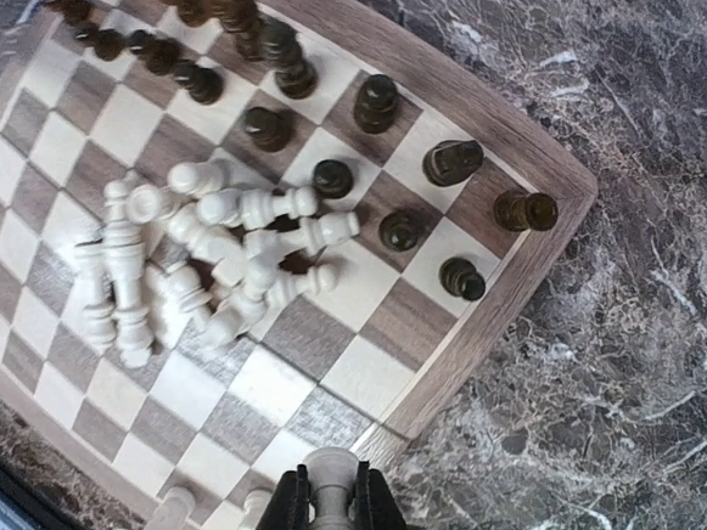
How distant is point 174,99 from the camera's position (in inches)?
6.24

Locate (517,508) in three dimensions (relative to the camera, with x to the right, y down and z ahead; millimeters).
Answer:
(102, 146, 210)

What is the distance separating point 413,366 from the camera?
6.75 inches

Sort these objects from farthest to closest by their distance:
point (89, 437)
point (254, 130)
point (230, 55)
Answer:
point (89, 437), point (230, 55), point (254, 130)

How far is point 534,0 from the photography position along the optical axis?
171 millimetres

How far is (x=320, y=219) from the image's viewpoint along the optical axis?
154 mm

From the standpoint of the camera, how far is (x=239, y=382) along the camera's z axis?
17.5 centimetres

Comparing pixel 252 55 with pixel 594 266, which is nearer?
pixel 252 55

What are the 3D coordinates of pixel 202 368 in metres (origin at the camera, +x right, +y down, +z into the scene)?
(-0.067, 0.047, 0.174)

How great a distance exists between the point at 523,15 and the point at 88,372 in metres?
0.285

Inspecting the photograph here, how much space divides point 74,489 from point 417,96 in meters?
0.324

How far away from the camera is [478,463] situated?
0.206 m

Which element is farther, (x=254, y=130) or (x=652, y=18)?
(x=652, y=18)

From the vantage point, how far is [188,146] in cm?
16.1

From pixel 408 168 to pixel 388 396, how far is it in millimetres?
96

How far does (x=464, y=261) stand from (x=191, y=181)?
10.6 cm

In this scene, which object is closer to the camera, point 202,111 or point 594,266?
point 202,111

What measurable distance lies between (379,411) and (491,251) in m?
0.083

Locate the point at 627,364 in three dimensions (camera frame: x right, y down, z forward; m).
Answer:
(0.155, 0.054, 0.196)

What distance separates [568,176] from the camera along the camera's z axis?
0.159 m

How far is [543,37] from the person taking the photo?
174 millimetres

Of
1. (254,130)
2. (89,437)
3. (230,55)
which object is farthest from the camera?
(89,437)

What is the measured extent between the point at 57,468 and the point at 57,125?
9.06 inches
